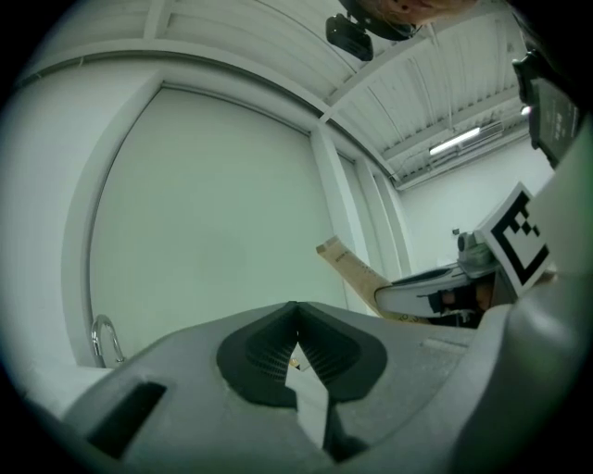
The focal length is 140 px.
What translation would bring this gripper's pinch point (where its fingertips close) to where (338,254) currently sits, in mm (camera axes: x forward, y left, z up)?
(79, -50, 27)

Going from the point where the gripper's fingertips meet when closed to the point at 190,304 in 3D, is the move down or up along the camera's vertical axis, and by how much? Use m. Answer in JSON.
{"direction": "down", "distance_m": 0.234}

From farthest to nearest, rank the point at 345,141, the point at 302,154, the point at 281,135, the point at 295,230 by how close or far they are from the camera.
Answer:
1. the point at 345,141
2. the point at 302,154
3. the point at 281,135
4. the point at 295,230

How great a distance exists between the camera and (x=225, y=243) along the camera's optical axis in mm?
635

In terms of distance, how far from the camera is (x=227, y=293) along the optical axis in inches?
22.69

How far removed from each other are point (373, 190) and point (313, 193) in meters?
1.224

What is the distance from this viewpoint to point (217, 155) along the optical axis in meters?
0.710

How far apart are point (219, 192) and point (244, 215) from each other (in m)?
0.186

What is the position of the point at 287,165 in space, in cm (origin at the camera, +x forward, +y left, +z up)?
(107.3, 7.5, 57.6)

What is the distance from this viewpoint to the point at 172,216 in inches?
19.94

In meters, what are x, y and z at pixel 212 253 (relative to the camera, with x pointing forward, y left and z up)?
(0.585, 0.388, -0.082)

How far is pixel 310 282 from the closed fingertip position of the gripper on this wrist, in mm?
829

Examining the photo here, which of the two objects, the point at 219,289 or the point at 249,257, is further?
the point at 249,257

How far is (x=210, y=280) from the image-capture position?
0.548m

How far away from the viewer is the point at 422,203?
2.789 metres

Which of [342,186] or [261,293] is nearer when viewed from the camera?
[261,293]

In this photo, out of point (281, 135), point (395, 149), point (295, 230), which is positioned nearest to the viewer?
point (295, 230)

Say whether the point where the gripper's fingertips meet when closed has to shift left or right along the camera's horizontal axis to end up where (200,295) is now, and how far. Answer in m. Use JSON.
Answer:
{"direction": "left", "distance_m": 0.420}

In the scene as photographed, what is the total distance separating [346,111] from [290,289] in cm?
217.6

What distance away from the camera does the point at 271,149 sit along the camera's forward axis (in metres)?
1.003

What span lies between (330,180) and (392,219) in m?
1.833

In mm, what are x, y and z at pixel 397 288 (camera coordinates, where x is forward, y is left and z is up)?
(122, -105, -55)

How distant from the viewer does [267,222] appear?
81.4 centimetres

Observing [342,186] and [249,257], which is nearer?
[249,257]

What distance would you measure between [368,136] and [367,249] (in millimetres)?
1884

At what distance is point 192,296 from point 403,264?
9.427ft

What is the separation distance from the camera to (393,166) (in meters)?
2.666
